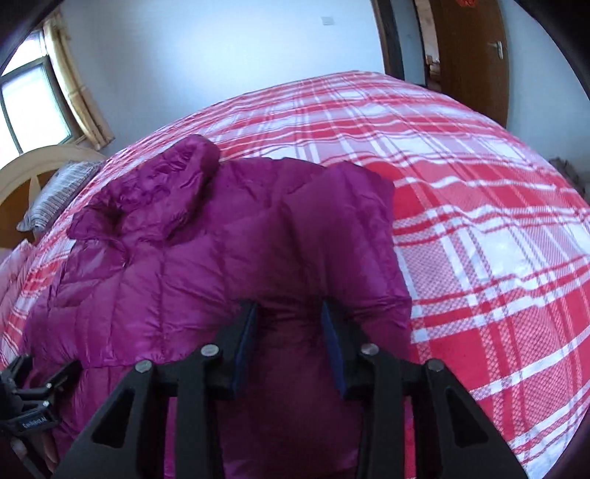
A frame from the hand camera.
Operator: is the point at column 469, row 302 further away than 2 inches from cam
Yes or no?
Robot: yes
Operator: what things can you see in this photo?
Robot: there's a purple puffy jacket, a bed with a red and white plaid cover, a striped pillow, a window with a curtain, a door and some black gripper parts.
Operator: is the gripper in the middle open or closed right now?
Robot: it's open, with a gap between its two black fingers.
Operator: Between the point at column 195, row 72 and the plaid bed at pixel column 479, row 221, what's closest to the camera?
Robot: Going with the plaid bed at pixel column 479, row 221.
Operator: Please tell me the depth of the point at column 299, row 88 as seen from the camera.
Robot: I'd say 24.5 inches.
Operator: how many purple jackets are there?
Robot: there's just one purple jacket.
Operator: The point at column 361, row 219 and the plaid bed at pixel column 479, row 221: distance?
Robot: It's about 4.1 inches.
